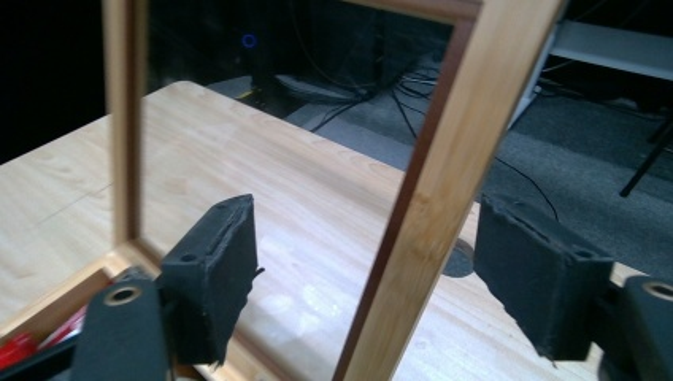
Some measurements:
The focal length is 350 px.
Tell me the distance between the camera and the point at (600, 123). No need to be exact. Roughly 1.59 m from the viewpoint.
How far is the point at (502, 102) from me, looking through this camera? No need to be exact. The camera is 0.10 m from the point at (502, 102).
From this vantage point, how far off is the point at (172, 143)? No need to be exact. Roughly 0.22 m.
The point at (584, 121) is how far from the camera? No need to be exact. About 1.60 m.
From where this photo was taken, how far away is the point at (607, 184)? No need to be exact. Maybe 1.30 m.
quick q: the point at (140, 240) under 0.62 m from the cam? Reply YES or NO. YES.
